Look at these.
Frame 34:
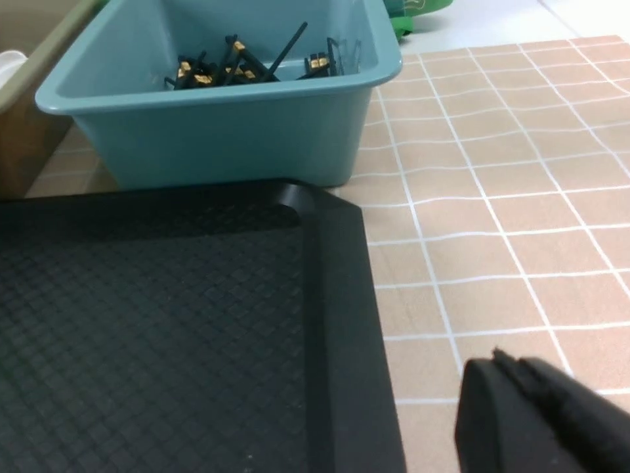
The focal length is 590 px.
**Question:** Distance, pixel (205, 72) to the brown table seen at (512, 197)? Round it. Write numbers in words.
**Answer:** thirty-two centimetres

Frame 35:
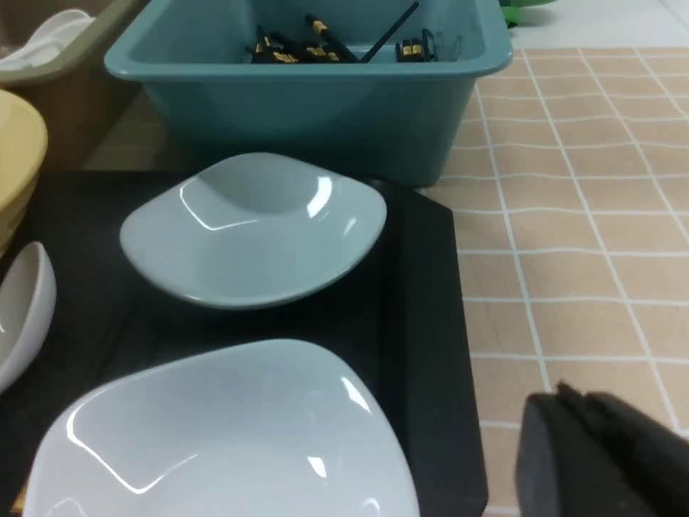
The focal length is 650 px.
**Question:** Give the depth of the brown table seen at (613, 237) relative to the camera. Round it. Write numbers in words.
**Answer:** thirty-nine centimetres

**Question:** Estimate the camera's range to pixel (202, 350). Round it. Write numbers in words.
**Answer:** thirty-two centimetres

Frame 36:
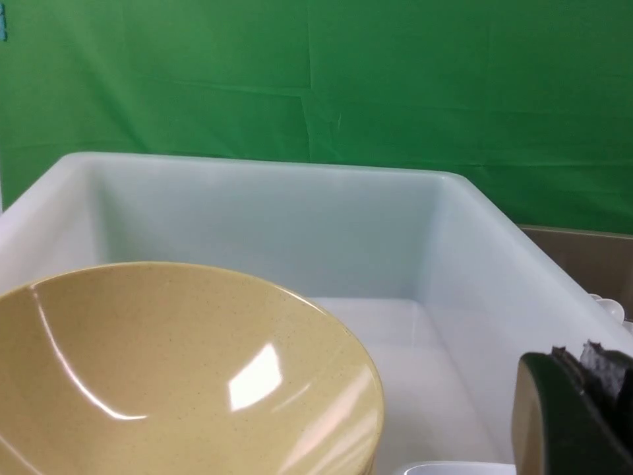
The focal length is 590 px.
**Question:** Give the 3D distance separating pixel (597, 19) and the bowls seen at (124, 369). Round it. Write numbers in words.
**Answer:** fifty-five centimetres

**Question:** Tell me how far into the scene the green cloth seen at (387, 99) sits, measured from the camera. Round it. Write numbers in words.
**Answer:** sixty-four centimetres

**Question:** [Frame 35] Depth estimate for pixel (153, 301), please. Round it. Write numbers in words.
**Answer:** thirty-five centimetres

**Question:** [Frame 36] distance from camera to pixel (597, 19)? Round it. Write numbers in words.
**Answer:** fifty-nine centimetres

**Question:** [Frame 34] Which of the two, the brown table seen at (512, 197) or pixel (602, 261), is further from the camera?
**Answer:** the brown table seen at (512, 197)

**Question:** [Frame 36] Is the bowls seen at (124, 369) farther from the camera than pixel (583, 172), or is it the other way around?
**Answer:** pixel (583, 172)

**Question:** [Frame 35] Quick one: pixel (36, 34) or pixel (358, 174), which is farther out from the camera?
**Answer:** pixel (36, 34)

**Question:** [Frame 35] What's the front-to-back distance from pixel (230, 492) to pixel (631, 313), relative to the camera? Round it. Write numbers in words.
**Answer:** eight centimetres

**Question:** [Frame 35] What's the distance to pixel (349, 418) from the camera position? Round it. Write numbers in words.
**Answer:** twenty-six centimetres

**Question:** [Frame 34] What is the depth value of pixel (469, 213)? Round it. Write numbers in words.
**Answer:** forty centimetres

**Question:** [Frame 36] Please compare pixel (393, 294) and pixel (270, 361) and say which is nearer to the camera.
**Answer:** pixel (270, 361)

